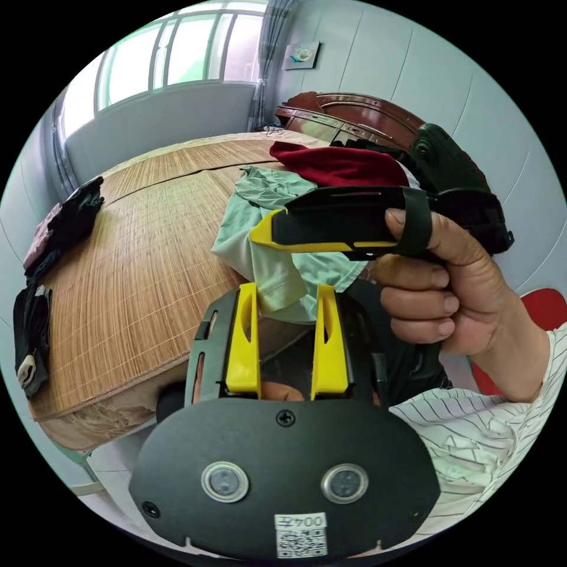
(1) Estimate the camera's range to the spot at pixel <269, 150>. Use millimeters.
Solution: approximately 935 mm
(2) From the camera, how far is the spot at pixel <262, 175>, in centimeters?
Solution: approximately 61.5 cm
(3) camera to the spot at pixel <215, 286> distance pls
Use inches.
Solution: approximately 13.5 in
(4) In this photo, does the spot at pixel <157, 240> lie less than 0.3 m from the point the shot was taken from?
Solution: no
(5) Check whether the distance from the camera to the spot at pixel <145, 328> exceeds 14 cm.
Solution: yes
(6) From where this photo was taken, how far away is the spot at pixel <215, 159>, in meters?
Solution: approximately 0.745 m
